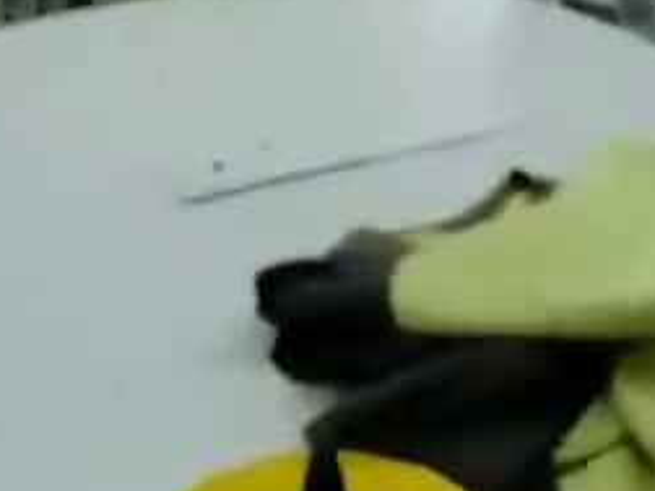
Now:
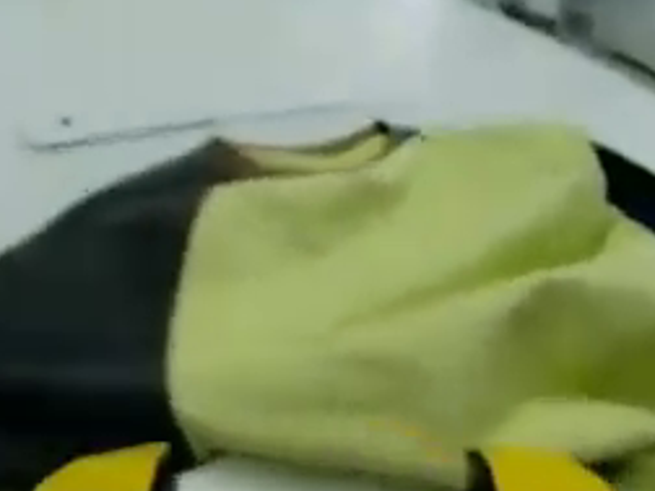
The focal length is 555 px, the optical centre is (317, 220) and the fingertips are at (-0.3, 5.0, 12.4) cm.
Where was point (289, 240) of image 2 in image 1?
[485, 302]
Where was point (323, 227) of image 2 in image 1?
[513, 278]
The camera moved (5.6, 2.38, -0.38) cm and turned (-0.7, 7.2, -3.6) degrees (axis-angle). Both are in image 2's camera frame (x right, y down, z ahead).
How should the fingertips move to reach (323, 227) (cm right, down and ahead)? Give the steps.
Same point in image 1: (513, 278)
Lens distortion: too large to triangulate
Depth by eye ≈ 26.2 cm
Right of the camera = (x − centre x) × depth / focal length = (323 − 317) × 26.2 / 555 = 0.3 cm
Down from the camera = (y − centre y) × depth / focal length = (227 − 220) × 26.2 / 555 = 0.3 cm
Offset = (right, down, depth) − fingertips = (0.3, 0.3, 26.2) − (-0.3, 5.0, 12.4) = (0.6, -4.7, 13.8) cm
Is that point where the fingertips would close? no
